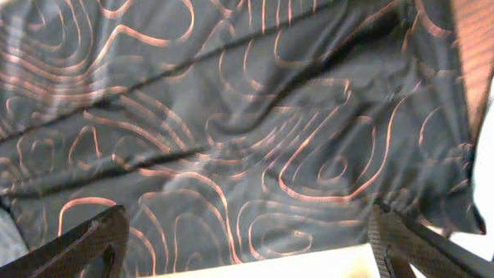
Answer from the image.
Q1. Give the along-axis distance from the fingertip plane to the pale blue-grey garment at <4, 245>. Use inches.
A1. 6.9

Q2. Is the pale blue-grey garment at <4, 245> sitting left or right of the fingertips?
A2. left

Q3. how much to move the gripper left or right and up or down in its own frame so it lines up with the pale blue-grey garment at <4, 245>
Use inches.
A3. 12.3 to the left; 8.2 down

